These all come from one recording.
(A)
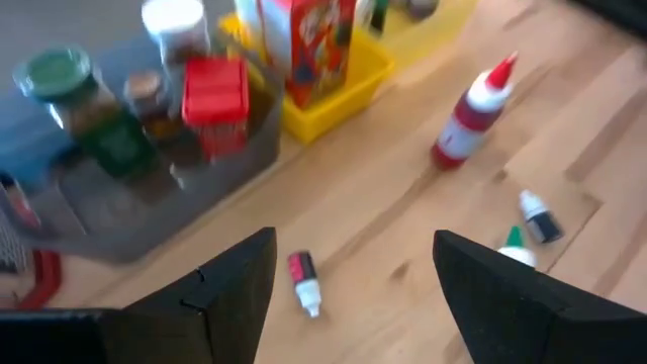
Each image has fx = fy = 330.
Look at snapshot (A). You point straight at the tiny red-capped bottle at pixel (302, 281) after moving 0.028 m to the left and 0.097 m down.
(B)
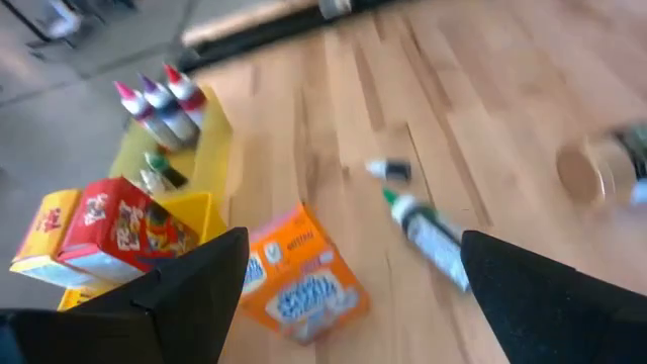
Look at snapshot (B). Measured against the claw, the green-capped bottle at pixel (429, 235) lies right.
